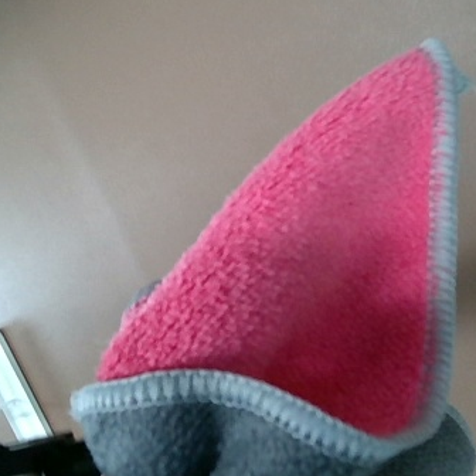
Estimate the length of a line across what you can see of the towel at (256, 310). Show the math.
True size ~ 6.9 cm
Edges: (124, 313), (453, 307)
Size in pixels = sqrt((453 - 124)**2 + (313 - 307)**2) = 329 px
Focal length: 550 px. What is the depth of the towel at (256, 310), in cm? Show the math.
Distance from the camera = focal length * true size / size in pixels = 550 * 6.9 / 329 = 11.5 cm
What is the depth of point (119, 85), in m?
0.522
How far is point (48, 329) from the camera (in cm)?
75.5
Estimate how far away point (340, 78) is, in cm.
39.5
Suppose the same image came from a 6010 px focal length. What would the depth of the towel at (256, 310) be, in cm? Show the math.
Distance from the camera = focal length * true size / size in pixels = 6010 * 6.9 / 329 = 126.0 cm
